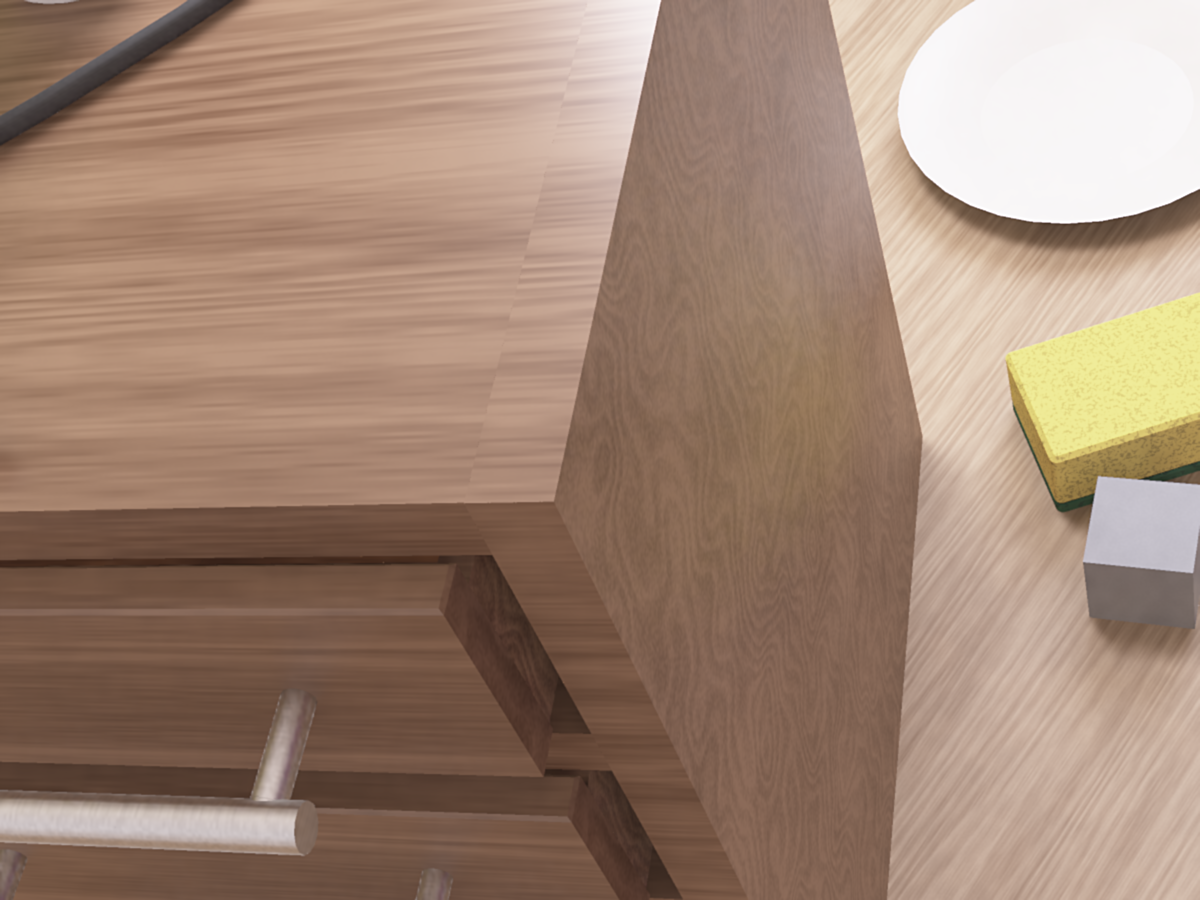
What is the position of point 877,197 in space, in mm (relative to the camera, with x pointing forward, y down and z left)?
(899, -121, -133)

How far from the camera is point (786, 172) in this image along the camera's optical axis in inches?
21.64

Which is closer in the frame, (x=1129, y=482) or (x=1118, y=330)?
(x=1129, y=482)

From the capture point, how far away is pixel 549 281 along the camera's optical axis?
379 mm

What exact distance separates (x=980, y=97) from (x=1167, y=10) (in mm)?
98

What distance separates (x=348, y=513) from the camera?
0.360 metres

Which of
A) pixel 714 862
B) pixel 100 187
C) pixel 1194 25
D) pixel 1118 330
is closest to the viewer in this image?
pixel 100 187

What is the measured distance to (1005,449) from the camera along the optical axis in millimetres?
791

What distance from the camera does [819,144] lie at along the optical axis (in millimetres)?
600

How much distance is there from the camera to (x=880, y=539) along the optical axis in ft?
2.274

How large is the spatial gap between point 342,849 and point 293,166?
0.170 m

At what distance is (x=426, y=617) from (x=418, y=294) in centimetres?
6.9

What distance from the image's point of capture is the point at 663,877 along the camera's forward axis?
494mm

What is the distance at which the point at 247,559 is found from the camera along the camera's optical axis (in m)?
0.474

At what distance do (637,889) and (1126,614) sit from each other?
1.036 feet

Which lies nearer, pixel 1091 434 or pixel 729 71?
pixel 729 71

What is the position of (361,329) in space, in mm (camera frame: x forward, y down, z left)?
(385, -25, 49)

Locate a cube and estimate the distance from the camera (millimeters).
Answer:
(1144, 552), 698 millimeters
